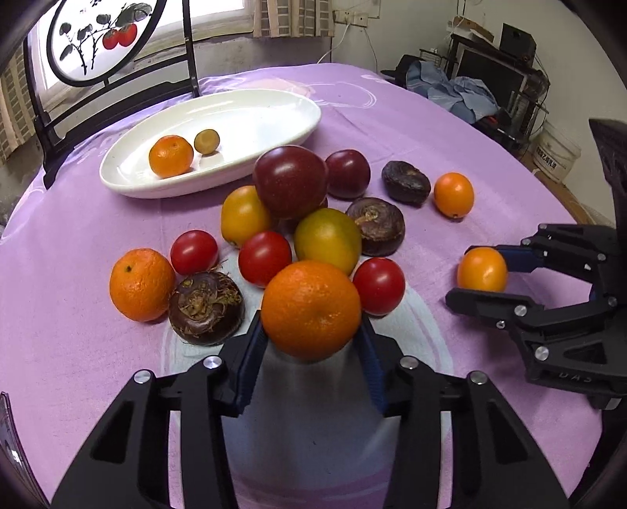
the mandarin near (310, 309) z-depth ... 3.6 inches
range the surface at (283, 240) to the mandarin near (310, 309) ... 2.0 inches
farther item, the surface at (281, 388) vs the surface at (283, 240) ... the surface at (283, 240)
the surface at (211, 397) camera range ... 2.4 inches
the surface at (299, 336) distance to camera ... 3.6 inches
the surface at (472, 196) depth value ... 6.5 inches
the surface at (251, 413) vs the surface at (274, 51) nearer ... the surface at (251, 413)
